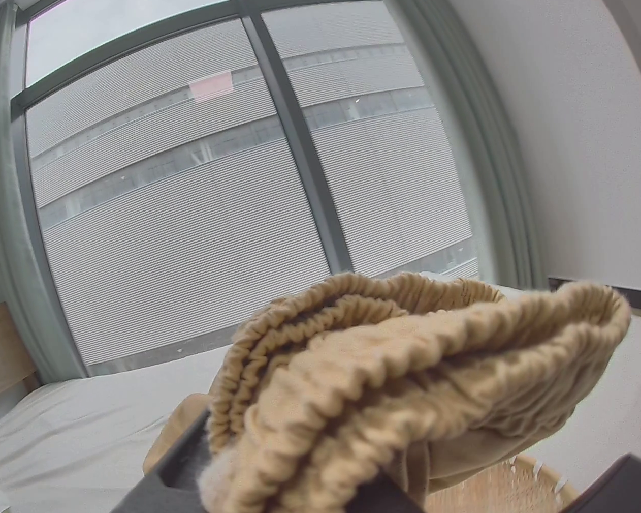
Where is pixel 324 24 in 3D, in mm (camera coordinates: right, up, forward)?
(78, 1186, 1093)

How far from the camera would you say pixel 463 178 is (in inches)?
46.40

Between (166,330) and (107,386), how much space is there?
0.357 m

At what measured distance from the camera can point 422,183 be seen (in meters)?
1.184

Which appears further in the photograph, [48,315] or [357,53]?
[357,53]

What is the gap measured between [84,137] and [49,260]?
0.665m

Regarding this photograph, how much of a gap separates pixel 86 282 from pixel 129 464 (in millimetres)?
986

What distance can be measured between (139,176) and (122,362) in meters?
0.900

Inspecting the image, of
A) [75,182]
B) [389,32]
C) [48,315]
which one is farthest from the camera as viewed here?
[389,32]

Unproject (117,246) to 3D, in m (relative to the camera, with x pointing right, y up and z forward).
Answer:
(-0.921, 0.044, 0.973)

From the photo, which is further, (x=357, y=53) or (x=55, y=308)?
(x=357, y=53)

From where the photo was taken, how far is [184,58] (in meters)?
1.002

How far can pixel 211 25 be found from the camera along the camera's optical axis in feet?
3.344

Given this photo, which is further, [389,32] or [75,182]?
[389,32]

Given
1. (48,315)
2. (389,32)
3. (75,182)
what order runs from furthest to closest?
(389,32) → (75,182) → (48,315)

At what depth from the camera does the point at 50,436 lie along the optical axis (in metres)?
0.405

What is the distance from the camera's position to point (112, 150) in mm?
951

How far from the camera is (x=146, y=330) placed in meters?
0.999

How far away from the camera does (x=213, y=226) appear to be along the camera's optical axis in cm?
108.1

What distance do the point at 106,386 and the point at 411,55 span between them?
2.055m

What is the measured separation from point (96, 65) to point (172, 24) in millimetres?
476

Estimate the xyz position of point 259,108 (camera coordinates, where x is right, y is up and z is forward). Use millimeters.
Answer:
(-265, 701, 1111)

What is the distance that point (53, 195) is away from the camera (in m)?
0.876
